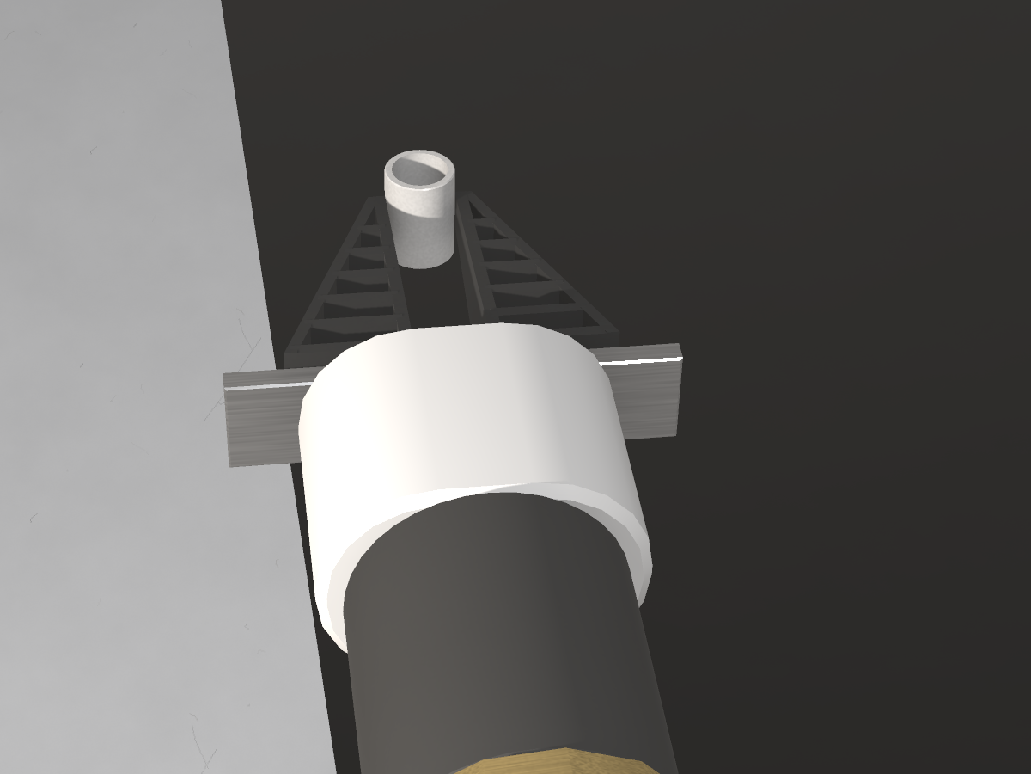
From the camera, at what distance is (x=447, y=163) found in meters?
0.62

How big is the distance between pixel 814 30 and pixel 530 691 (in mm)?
459

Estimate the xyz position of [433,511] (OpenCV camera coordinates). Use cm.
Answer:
(-1.6, 2.5, 50.4)

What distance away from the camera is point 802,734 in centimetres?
130.8

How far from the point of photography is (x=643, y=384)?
57.1 centimetres

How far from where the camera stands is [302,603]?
4.888ft

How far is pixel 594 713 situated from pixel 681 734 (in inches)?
33.86

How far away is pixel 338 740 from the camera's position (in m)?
1.33

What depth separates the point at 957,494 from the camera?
111.6cm

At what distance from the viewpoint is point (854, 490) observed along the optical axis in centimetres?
111.6

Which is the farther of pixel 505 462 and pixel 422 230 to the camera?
pixel 422 230

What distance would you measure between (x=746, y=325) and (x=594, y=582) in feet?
1.75

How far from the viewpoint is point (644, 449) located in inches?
43.07

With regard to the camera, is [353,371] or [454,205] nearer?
[353,371]

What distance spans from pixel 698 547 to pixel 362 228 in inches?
22.58

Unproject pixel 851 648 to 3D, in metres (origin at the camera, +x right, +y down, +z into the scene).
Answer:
(0.163, 0.126, 1.232)

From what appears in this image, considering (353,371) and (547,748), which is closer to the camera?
(547,748)
